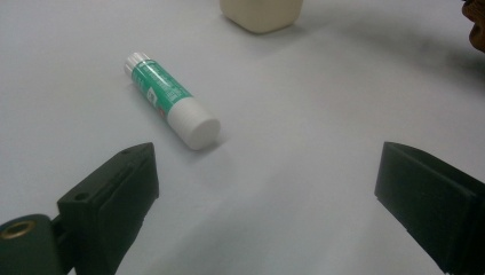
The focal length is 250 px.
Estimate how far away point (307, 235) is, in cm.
13.7
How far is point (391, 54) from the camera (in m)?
0.286
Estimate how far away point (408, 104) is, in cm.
22.5
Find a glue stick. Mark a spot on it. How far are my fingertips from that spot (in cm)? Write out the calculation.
Where the fingertips would meet: pixel (263, 154), depth ~ 11.4 cm
Glue stick: pixel (192, 122), depth ~ 15.5 cm
Ahead = object depth - fingertip depth = 15.5 - 11.4 = 4.1 cm
Right of the fingertips ~ -4.1 cm
Down from the fingertips ~ -1.7 cm
Distance = sqrt(ahead**2 + right**2 + down**2) = sqrt(4.1**2 + (-4.1)**2 + (-1.7)**2) = 6.0 cm
